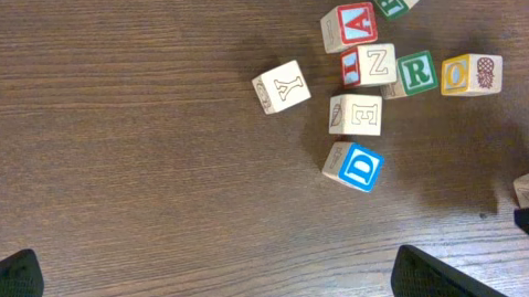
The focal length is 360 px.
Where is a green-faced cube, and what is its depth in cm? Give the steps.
Position in the image: (415, 81)
Edge pixels: (402, 58), (412, 94)
Size in pixels = sqrt((412 - 402)^2 + (94 - 58)^2) = 37 px
Real size: about 2.9 cm
Depth = focal length * real size / size in pixels = 360 * 2.9 / 37 = 28.2 cm
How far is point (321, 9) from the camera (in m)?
0.302
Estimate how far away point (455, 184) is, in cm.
31.9
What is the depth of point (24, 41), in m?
0.273
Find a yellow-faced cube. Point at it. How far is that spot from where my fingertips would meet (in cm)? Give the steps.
Where the fingertips would meet: pixel (215, 267), depth: about 9.5 cm
Yellow-faced cube: pixel (473, 72), depth: about 28.6 cm
Ahead = object depth - fingertip depth = 28.6 - 9.5 = 19.1 cm
Right of the fingertips: about 20.5 cm
Down from the fingertips: about -8.9 cm
Distance = sqrt(ahead^2 + right^2 + down^2) = sqrt(19.1^2 + 20.5^2 + (-8.9)^2) = 29.4 cm
